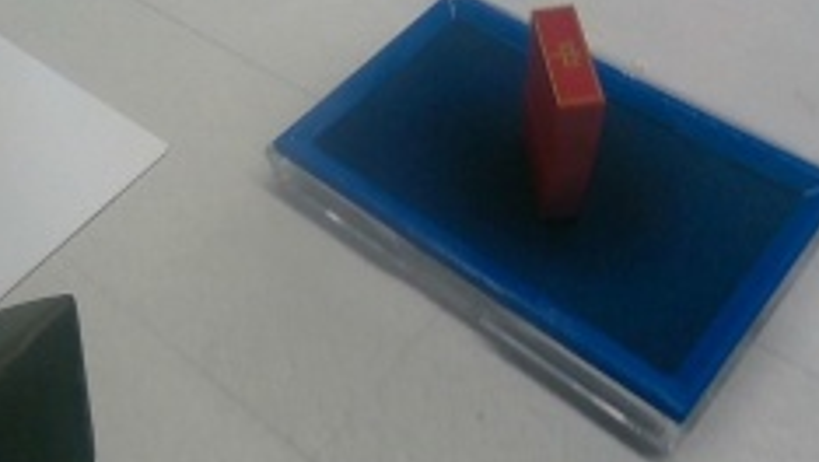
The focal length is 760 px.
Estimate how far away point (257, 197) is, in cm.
22.9
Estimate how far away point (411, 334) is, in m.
0.201
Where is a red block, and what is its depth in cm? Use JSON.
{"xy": [561, 120], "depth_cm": 16.7}
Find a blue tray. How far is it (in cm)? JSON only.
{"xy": [705, 330], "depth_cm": 17.8}
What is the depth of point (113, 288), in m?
0.217
